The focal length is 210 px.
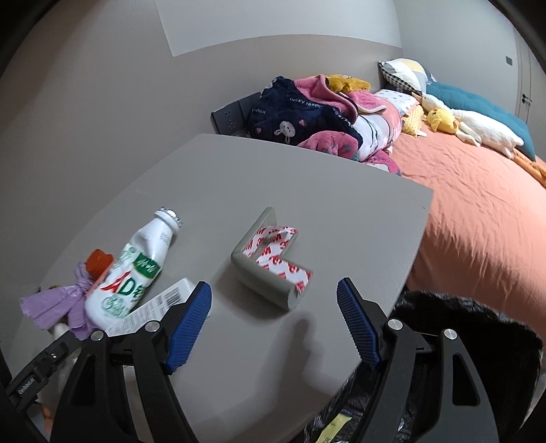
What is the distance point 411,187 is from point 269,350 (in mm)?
217

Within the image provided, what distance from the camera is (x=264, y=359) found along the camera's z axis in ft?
0.403

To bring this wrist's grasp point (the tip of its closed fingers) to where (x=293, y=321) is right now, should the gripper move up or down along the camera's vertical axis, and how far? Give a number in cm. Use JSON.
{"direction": "down", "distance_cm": 2.8}

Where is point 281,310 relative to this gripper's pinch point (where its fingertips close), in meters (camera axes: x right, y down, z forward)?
(0.003, 0.022, 0.016)

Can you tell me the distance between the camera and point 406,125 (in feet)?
2.622

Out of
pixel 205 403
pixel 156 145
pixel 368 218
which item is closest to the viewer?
pixel 205 403

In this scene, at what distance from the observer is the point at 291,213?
20.7 centimetres

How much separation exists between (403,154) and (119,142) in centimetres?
92.9

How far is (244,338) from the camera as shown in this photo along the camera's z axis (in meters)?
0.135

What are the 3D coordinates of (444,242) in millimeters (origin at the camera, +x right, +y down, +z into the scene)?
(499, 36, 467)

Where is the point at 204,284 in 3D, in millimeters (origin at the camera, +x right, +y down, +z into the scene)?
(-38, 30, 108)

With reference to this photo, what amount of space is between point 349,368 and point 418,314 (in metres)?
0.165

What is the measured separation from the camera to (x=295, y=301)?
136 millimetres

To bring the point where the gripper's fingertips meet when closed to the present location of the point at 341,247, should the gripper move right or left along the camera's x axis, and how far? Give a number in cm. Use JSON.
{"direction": "right", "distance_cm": 5.4}

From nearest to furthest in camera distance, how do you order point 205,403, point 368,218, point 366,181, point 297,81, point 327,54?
1. point 205,403
2. point 368,218
3. point 366,181
4. point 297,81
5. point 327,54

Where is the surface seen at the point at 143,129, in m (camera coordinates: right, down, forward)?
(-0.279, -0.214, 0.343)

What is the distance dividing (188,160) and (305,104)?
0.289 meters

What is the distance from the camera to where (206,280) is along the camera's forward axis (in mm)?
175

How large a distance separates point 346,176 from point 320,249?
0.347 ft

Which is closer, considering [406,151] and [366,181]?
[366,181]

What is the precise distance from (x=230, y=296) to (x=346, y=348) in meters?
0.097

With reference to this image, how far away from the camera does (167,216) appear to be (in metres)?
0.190

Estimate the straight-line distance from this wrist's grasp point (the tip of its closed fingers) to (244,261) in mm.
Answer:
29

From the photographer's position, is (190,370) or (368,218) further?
(368,218)

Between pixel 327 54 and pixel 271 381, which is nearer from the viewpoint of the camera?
pixel 271 381

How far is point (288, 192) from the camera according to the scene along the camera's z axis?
0.231 meters

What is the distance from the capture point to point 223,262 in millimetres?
185
